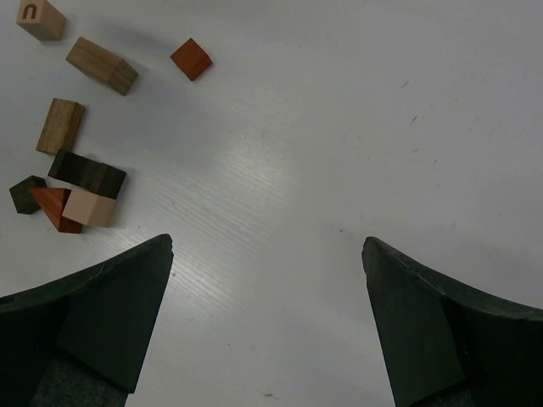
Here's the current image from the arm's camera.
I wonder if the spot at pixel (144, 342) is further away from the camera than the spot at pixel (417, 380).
Yes.
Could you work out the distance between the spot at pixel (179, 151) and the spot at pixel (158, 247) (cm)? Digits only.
21.9
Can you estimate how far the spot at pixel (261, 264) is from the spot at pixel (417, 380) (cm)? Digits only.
22.3
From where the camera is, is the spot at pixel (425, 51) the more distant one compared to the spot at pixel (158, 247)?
Yes.
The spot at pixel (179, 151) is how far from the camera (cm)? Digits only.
33.5
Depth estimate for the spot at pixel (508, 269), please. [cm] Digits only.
27.6
